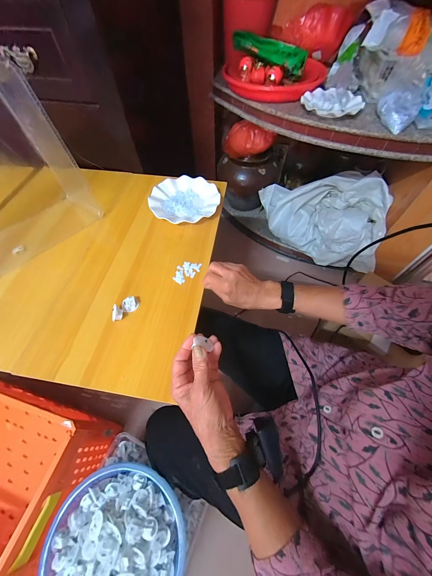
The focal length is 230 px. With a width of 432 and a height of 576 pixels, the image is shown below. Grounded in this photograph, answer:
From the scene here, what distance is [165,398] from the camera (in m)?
0.376

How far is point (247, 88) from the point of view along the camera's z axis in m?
0.750

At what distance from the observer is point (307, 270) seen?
111.4 cm

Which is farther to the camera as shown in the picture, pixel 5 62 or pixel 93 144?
pixel 93 144

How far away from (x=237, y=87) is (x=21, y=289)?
0.897 metres

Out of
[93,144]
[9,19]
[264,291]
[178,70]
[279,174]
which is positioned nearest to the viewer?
[264,291]

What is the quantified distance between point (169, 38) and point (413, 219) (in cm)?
110.3

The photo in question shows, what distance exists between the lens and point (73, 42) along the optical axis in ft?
1.560

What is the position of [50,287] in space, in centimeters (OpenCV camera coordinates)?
(-38.4, -0.2, 52.5)

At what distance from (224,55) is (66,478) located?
1407mm

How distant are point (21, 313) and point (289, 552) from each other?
0.596 metres

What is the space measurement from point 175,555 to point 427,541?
19.70 inches

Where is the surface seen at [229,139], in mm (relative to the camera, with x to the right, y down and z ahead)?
(62, -664, 1011)

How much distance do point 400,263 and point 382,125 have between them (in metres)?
0.568

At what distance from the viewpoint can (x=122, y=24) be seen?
790 mm

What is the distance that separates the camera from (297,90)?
2.346 ft

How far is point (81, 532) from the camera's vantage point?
46.6 centimetres

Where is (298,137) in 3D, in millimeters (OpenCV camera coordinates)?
(276, -501, 755)

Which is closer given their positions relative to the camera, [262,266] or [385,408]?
[385,408]

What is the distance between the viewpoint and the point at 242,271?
42.9cm

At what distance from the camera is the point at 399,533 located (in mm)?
218

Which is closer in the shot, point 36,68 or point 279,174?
point 36,68

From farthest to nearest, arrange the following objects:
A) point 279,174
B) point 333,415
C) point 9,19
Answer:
point 279,174, point 9,19, point 333,415
